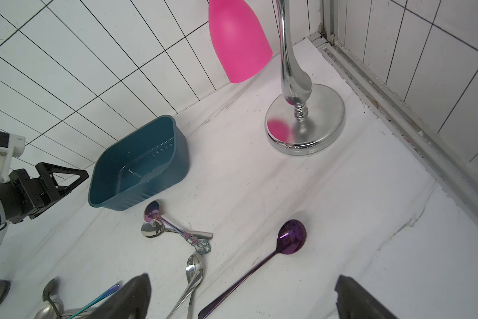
- Distance, please: fingertips to the dark purple spoon seen at (291,236).
- Distance is 198 millimeters.
